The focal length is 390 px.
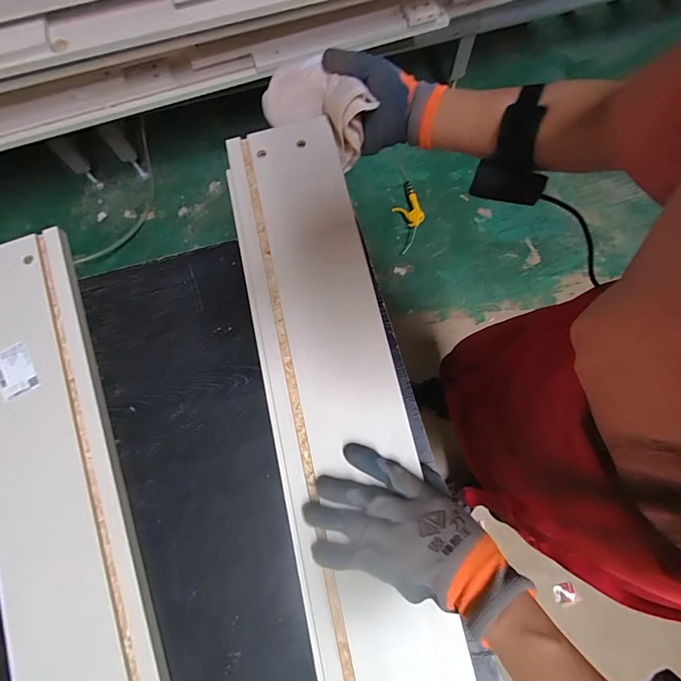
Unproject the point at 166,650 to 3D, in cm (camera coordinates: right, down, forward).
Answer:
(-16.9, 30.0, 37.9)

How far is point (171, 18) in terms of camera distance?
0.831m

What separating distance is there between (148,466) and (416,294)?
1045 millimetres

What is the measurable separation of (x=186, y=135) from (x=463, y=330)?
1.209 m

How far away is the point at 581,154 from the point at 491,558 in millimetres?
375

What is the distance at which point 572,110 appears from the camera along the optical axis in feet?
1.173

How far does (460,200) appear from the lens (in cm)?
141.6

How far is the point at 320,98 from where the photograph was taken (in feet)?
1.571

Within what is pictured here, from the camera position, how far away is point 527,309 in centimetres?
129.2

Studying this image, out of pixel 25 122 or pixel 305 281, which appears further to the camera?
pixel 25 122

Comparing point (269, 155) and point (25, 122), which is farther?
point (25, 122)

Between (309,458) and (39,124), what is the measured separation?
114.3cm

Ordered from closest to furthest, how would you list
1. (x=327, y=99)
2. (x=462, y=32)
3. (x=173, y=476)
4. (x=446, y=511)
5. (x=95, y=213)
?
(x=446, y=511), (x=173, y=476), (x=327, y=99), (x=462, y=32), (x=95, y=213)

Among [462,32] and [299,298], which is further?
[462,32]

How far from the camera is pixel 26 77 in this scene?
0.812m

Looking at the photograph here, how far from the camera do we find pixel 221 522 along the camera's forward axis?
16.11 inches

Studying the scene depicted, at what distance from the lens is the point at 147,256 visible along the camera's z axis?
1376mm

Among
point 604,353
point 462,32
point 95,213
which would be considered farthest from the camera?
point 95,213

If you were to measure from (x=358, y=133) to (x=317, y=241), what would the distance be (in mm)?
142

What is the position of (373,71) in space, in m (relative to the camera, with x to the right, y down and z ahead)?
(0.037, -0.302, 0.439)

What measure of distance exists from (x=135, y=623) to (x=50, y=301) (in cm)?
36.0

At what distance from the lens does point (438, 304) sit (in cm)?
130.9

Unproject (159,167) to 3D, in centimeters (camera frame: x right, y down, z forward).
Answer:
(-66.8, -63.7, 144.2)
